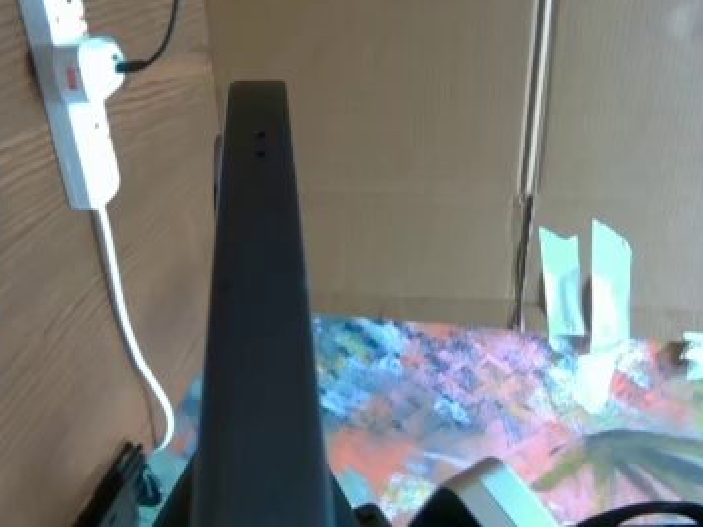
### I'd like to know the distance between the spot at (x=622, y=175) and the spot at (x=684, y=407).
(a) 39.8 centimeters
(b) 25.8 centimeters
(a)

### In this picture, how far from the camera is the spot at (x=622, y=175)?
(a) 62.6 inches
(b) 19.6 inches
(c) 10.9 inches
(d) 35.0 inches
(d)

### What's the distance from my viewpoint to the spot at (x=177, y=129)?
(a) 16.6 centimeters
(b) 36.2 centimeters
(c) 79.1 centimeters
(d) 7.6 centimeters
(c)

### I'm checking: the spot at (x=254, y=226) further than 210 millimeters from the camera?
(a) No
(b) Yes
(a)

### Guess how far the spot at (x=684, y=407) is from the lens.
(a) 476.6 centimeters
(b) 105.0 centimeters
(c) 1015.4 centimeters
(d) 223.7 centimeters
(b)

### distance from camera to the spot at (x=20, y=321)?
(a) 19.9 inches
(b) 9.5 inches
(a)

